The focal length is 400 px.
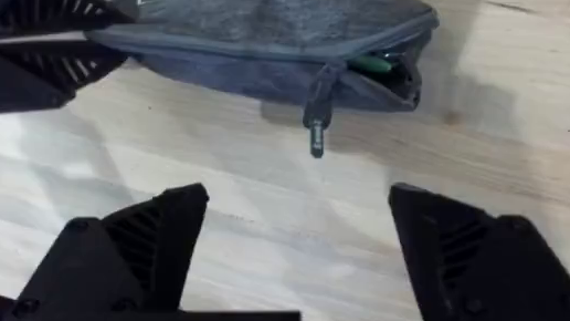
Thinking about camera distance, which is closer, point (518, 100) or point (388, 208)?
point (518, 100)

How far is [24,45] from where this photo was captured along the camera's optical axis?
25.7 centimetres

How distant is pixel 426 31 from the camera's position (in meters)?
0.24

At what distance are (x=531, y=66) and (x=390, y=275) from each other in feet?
0.71

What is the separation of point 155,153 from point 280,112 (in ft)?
0.44

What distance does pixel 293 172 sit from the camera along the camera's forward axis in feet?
1.21

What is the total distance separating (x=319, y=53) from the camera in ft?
0.78

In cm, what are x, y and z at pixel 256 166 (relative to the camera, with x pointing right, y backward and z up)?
(-2.6, -37.4, -0.6)

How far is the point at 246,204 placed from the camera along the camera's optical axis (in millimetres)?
394

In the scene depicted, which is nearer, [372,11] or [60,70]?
[372,11]

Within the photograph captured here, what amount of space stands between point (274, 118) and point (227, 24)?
4.48 inches

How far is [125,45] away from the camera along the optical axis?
0.848 ft

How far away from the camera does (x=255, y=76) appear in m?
0.27

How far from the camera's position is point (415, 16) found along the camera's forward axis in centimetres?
23.0

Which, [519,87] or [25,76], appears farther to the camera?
[519,87]

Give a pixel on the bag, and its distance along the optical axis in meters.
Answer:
[266, 22], 0.244 meters

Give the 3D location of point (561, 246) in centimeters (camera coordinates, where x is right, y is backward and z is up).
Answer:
(23.3, -33.3, -7.2)

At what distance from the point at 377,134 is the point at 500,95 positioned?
9.5 centimetres

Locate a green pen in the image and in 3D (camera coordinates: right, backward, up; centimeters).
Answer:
[384, 65], at (6.3, -25.4, 5.9)
